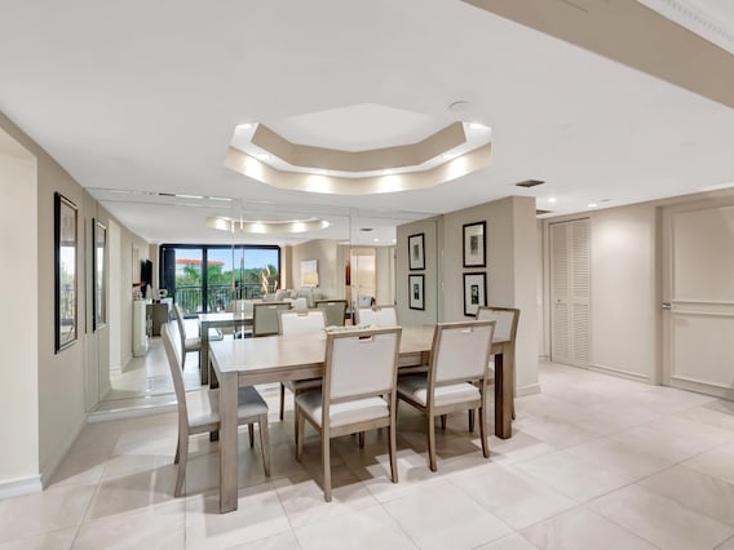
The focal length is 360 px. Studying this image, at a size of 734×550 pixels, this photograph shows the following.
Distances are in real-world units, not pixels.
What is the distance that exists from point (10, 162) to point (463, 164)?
3.22 meters

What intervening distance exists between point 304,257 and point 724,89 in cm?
392

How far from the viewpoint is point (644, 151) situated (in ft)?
8.64

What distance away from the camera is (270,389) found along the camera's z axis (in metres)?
4.41

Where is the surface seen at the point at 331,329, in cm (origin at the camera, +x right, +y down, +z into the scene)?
(-29, 44, 294)

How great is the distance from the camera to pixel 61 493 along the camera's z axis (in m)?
2.20

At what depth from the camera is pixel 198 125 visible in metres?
2.01

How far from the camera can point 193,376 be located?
15.0 feet

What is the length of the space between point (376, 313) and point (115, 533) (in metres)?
2.66

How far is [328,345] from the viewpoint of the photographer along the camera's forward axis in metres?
2.14

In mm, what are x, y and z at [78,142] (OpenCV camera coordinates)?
(-1808, -828, 2191)

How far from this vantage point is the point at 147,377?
14.1 feet

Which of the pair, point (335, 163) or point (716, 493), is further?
point (335, 163)

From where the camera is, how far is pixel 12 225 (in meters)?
2.13

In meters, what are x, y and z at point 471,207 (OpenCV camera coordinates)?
(1.28, -0.85, 4.60)

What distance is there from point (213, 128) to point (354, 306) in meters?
3.22

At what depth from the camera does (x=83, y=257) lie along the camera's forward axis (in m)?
3.14

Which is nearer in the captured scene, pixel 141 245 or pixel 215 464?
pixel 215 464

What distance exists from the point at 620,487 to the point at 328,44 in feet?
9.79

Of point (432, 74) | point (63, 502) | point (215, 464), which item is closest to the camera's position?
point (432, 74)

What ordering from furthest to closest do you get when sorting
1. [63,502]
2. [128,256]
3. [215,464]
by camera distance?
[128,256] → [215,464] → [63,502]

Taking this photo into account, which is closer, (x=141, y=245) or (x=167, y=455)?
(x=167, y=455)

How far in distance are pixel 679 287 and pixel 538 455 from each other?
10.1 feet
